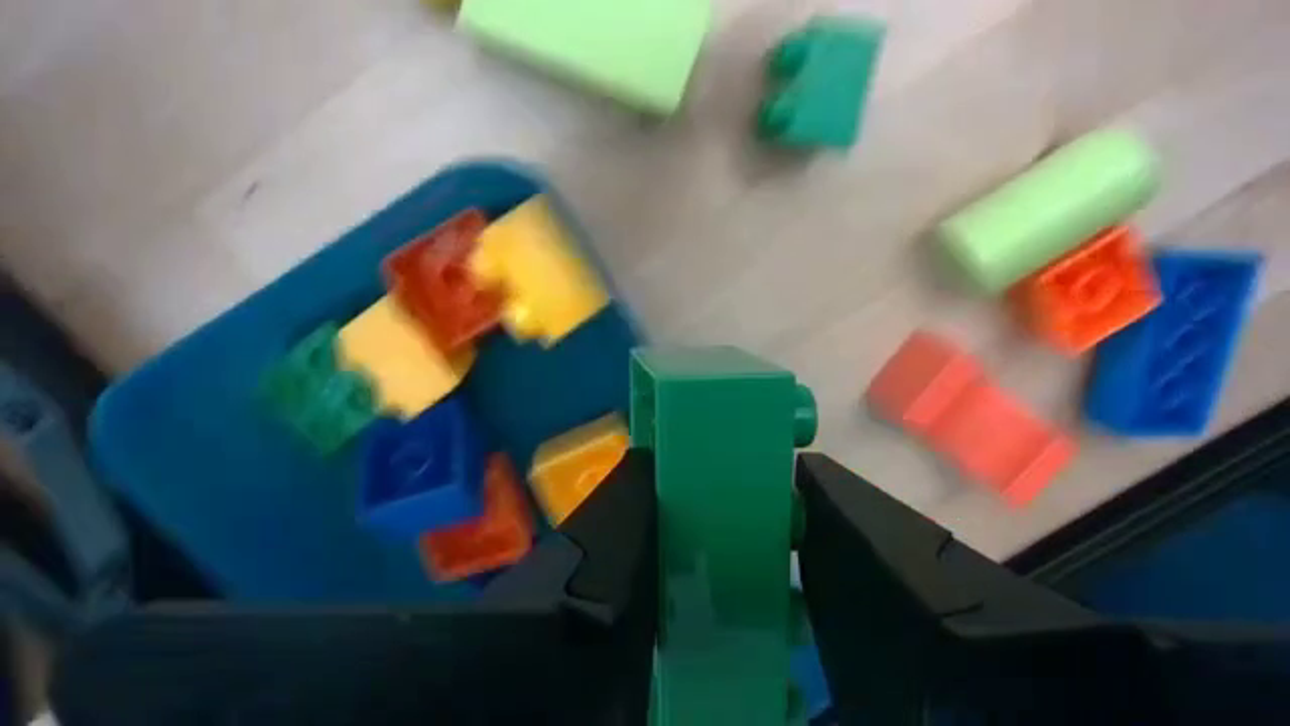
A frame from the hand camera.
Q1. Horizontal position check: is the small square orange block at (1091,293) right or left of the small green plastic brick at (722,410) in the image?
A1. right

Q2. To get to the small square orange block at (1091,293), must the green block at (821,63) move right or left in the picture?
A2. right

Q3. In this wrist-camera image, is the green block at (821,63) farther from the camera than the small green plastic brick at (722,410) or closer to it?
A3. farther

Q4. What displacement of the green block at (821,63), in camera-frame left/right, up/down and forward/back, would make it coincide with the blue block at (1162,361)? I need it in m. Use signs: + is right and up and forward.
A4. 0.129, -0.079, 0.047

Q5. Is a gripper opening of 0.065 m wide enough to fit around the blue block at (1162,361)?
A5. yes

